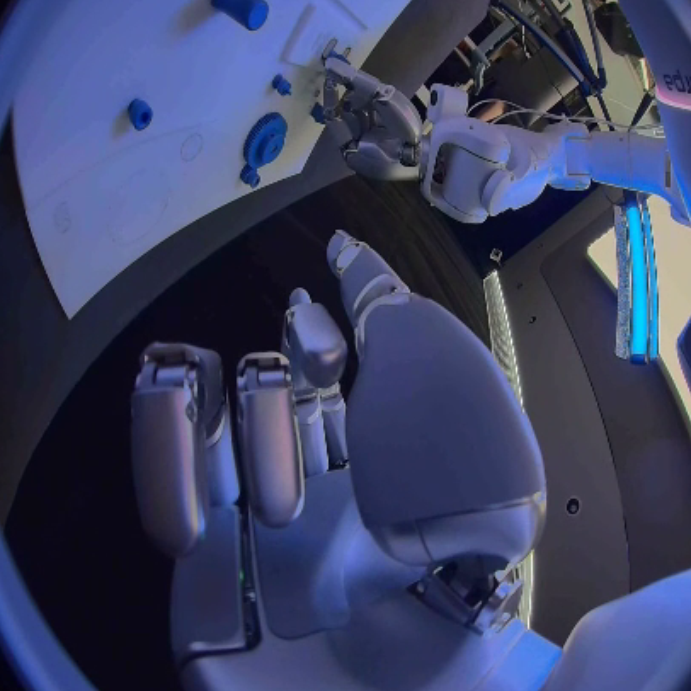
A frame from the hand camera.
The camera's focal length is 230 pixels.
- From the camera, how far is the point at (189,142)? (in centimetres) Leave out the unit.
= 13.9
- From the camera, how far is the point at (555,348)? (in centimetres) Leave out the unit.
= 130.4
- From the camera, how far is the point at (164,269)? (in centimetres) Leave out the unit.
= 23.8
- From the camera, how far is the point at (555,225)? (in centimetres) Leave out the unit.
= 187.5
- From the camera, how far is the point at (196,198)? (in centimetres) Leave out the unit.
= 20.1
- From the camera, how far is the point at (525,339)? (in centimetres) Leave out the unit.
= 161.3
